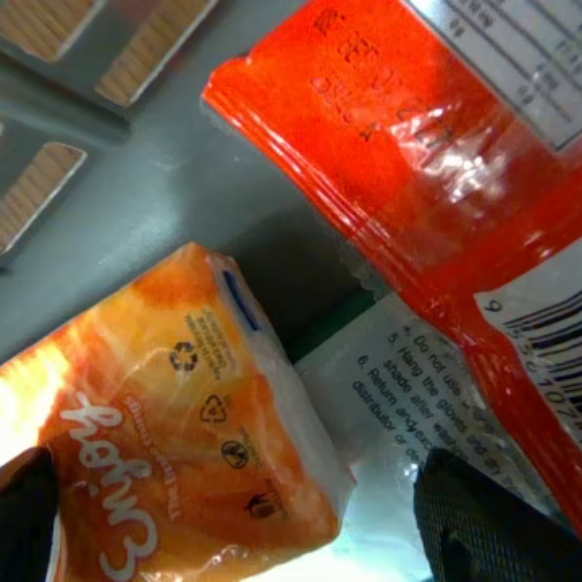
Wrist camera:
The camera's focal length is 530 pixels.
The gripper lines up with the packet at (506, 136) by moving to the right.
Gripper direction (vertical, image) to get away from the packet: down.
